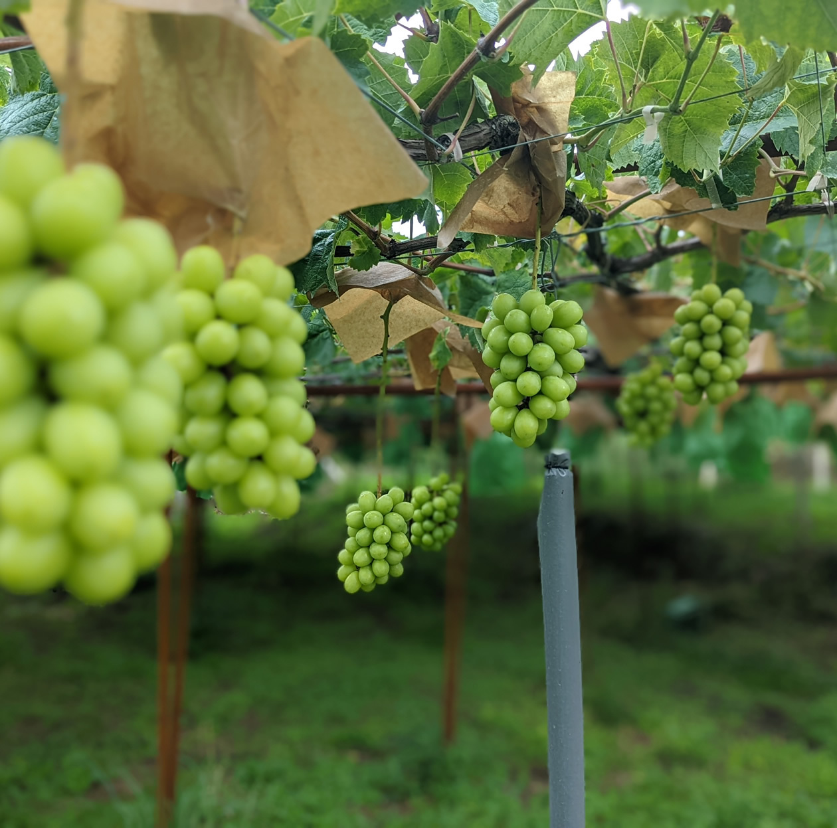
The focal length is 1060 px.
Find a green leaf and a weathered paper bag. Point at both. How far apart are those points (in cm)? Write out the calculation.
Green leaf: at (662, 87), depth ≈ 127.0 cm
Weathered paper bag: at (521, 167), depth ≈ 115.7 cm
Offset across the image ≈ 21.7 cm
Depth offset = 127.0 - 115.7 = 11.3 cm
Distance = sqrt(offset across the image^2 + depth offset^2) = sqrt(21.7^2 + 11.3^2) = 24.5 cm
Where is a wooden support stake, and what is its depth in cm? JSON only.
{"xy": [454, 616], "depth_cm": 311.4}
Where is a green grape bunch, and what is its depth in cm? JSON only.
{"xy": [241, 383], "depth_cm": 82.3}
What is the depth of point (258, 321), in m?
0.841
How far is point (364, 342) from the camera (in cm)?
138.0
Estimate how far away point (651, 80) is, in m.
1.268
